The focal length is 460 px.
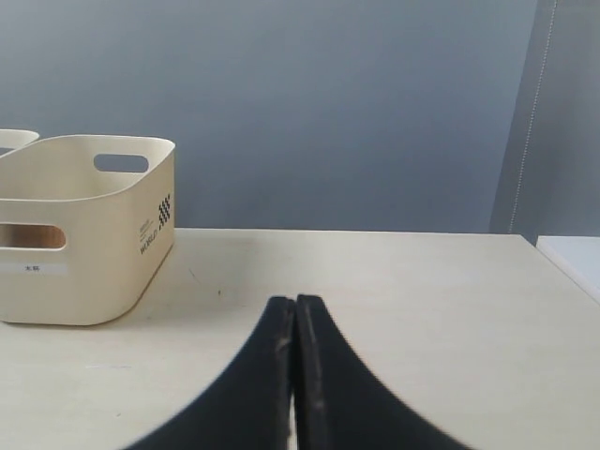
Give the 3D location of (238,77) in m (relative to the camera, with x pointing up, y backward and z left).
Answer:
(0.251, -0.910, 0.118)

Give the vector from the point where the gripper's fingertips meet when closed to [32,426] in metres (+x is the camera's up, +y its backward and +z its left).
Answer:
(-0.138, -0.238, 0.204)

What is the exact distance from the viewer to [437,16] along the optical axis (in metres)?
0.87

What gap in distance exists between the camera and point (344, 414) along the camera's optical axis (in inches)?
2.67

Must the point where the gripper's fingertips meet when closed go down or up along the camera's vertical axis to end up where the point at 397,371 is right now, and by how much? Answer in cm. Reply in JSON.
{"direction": "down", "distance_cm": 12.1}

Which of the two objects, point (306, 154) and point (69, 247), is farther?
point (306, 154)

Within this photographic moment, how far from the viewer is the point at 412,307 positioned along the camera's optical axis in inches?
20.47

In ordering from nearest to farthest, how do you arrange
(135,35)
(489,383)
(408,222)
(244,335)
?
(489,383) → (244,335) → (135,35) → (408,222)

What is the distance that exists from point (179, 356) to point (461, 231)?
0.76m

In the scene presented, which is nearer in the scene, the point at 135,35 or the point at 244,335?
the point at 244,335

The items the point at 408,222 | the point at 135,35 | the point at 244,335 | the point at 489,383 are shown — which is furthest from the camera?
the point at 408,222

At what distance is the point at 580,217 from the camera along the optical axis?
38.76 inches

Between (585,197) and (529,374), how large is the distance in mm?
684

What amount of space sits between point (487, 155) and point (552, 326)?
53.7 centimetres

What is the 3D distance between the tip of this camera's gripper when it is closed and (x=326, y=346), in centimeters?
3.1

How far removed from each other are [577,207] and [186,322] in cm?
86.2

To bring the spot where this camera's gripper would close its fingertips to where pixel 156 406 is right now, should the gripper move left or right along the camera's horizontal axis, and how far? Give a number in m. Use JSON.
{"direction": "left", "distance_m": 0.116}

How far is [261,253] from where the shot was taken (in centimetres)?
63.2

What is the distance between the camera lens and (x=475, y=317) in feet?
1.66

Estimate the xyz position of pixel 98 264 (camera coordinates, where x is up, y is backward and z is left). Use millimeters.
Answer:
(-57, -443, 190)

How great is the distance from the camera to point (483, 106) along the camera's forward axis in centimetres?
92.6

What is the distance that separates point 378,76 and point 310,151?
20.0cm

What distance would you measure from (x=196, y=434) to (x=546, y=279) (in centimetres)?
62.0

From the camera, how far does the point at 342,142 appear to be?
95.8 cm

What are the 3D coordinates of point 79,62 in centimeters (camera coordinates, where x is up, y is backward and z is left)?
(27.4, -89.6, 42.1)

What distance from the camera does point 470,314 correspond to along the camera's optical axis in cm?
51.1
